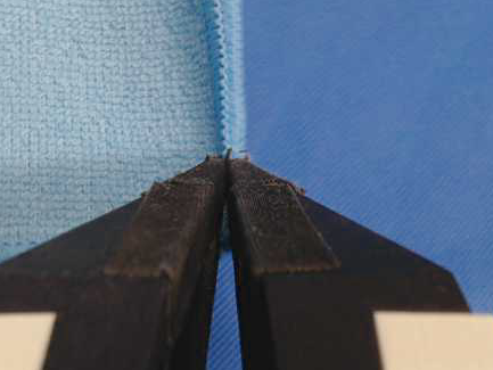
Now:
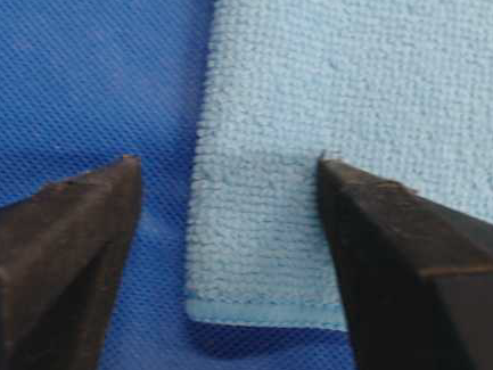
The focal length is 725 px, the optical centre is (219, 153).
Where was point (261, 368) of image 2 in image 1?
out of view
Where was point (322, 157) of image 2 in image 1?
moved
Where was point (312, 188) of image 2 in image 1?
moved
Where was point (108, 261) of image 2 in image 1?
on the gripper
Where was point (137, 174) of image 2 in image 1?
moved
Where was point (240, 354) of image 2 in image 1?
out of view
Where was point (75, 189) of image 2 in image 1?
on the gripper
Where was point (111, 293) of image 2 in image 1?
on the gripper
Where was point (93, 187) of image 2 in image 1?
on the gripper
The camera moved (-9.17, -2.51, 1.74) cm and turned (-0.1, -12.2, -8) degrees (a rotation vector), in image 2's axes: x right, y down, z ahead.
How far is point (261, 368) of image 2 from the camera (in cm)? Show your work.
Match in image 1: out of view, so can't triangulate
Depth ≈ 15.8 cm
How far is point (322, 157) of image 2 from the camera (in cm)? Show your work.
Match in image 1: it moved, so can't triangulate
Depth ≈ 15.7 cm
